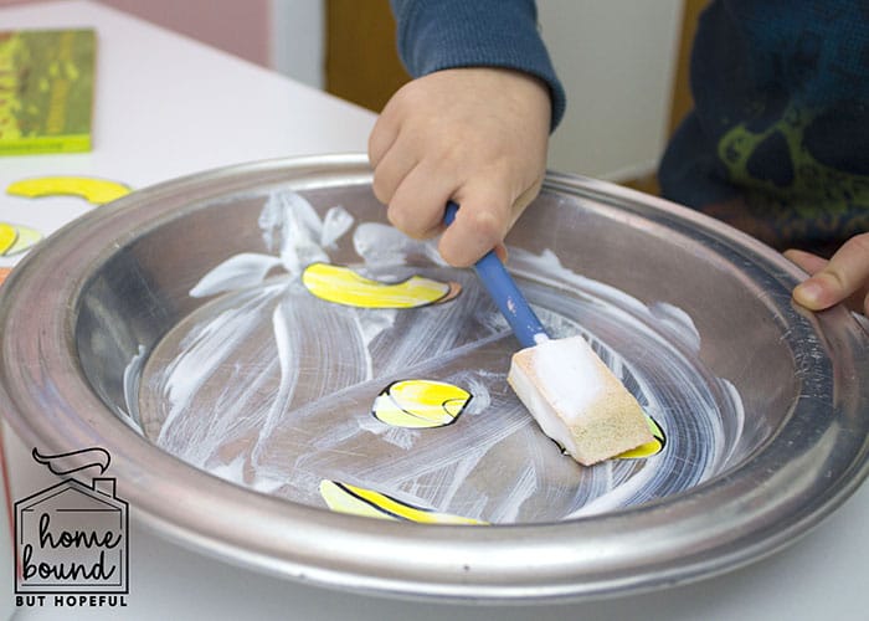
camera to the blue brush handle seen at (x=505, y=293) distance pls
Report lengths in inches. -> 24.3in
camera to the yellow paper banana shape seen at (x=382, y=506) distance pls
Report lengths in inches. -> 20.4in
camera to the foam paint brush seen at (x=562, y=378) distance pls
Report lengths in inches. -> 22.2in
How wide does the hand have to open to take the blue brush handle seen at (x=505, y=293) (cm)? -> 1.1cm
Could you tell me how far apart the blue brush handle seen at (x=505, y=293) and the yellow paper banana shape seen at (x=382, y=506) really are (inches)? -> 5.2in
